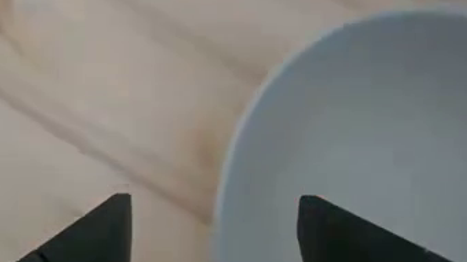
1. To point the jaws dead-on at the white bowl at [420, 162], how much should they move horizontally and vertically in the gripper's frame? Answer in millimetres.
100 millimetres to the right, 26 millimetres down
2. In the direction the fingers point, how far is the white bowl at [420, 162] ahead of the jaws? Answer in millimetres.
89 millimetres
